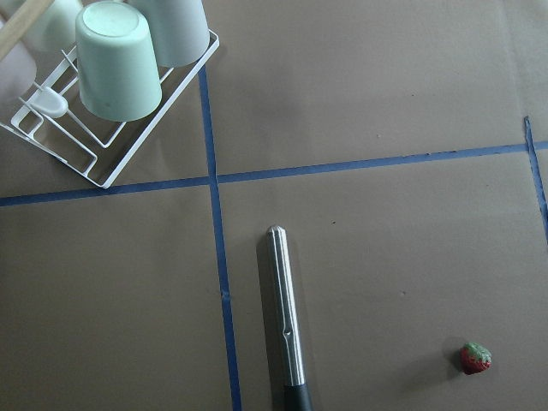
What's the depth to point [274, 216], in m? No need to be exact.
0.47 m.
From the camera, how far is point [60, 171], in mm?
455 mm.
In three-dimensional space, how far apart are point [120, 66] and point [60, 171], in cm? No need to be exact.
19 cm.
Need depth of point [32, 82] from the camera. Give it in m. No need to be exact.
0.39 m.
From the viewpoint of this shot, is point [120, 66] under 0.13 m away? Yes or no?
No.
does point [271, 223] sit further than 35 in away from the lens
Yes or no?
No.
